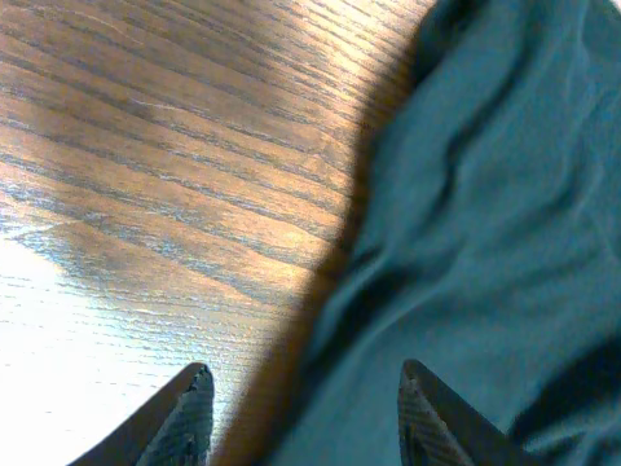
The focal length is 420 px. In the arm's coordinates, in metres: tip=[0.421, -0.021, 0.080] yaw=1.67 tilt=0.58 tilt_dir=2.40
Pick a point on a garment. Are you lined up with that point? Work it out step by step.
Garment: at (525, 246)
Spot straight below the gripper: (199, 297)
Gap right in the picture ≈ 0.200 m
Gap up in the picture ≈ 0.013 m
Picture right, in the arm's axes = (cos(yaw), sin(yaw)) = (cos(1.67), sin(1.67)) = (-0.099, 0.995)
Picture up, in the arm's axes = (-sin(yaw), cos(yaw)) = (-0.995, -0.099)
Move = gap right · picture right + gap up · picture up = 0.200 · (-0.099, 0.995) + 0.013 · (-0.995, -0.099) = (-0.033, 0.198) m
Goal = tip + move = (0.421, -0.021) + (-0.033, 0.198) = (0.388, 0.177) m
Length of the move = √((-0.033)² + 0.198²) = 0.201 m
Lined up (within 0.02 m)? 0.201 ≥ 0.02, so no
